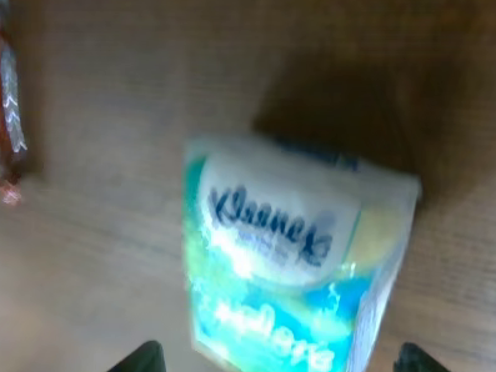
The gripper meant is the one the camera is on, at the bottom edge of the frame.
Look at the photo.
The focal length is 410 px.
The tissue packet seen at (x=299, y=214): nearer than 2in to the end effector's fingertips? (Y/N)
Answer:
Y.
